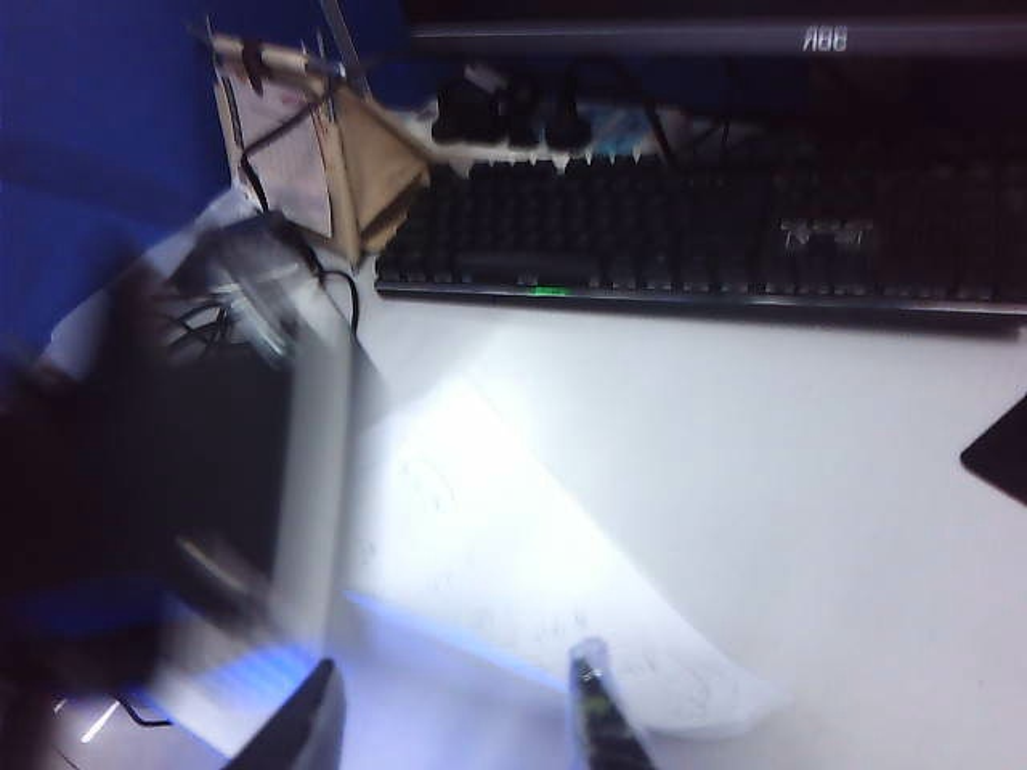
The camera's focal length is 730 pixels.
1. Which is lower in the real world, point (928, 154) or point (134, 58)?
Point (928, 154)
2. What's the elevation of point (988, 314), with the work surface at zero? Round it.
0.03 metres
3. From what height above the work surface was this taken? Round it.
0.33 metres
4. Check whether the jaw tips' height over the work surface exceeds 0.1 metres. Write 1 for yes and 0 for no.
1
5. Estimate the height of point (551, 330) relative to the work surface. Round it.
0.00 metres
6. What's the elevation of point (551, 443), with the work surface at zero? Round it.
0.00 metres
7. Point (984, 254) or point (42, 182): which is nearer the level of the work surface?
Point (984, 254)
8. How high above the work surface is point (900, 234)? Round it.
0.04 metres
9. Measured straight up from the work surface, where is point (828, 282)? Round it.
0.03 metres
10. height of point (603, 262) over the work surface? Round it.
0.03 metres
